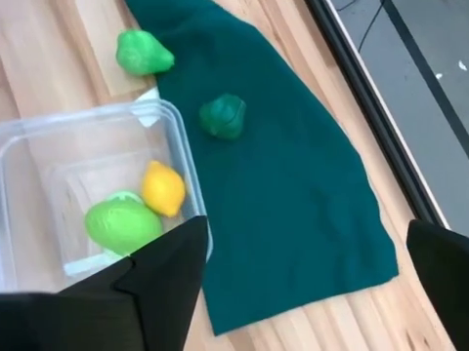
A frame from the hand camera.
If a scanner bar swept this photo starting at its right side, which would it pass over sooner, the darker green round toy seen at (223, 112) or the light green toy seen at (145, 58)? The darker green round toy.
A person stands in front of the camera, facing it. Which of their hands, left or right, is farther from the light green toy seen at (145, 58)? Left.
